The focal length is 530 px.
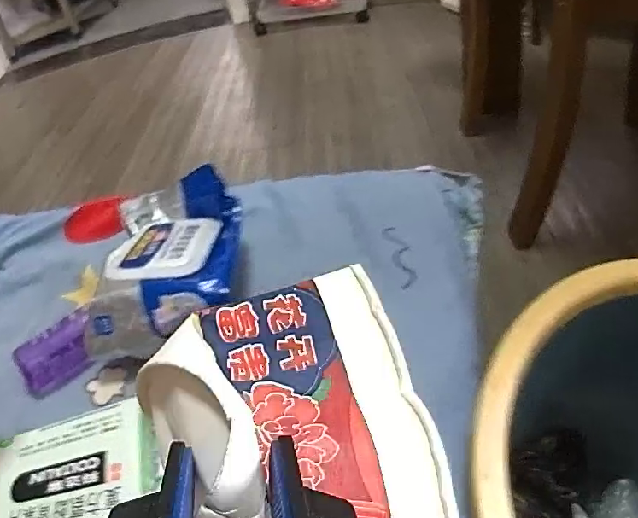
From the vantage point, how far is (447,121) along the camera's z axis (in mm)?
964

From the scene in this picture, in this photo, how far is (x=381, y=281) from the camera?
1.097 feet

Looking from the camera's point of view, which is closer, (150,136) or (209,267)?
(209,267)

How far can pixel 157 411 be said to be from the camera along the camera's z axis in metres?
0.126

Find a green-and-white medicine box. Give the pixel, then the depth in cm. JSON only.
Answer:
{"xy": [55, 482], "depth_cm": 22.8}

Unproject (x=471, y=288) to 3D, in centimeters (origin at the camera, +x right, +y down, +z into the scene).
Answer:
(10.0, 1.7, 33.4)

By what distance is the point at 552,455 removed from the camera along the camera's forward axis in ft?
1.088

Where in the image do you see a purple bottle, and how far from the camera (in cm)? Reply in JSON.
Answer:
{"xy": [55, 353], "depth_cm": 30.7}

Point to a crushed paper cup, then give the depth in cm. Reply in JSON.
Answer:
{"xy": [207, 413], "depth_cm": 11.7}

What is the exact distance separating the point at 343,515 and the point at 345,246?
279 mm

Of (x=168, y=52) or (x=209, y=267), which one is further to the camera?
(x=168, y=52)

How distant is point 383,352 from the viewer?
150 mm

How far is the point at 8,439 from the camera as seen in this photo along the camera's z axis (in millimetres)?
258

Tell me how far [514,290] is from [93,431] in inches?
21.40

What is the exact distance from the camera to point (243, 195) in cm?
42.7

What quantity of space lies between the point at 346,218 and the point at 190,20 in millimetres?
1711

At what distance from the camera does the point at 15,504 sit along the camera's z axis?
22.1 cm

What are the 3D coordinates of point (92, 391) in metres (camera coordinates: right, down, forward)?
(-0.144, 0.083, 0.307)

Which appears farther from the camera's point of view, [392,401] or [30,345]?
[30,345]

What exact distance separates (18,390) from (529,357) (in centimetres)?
32.4
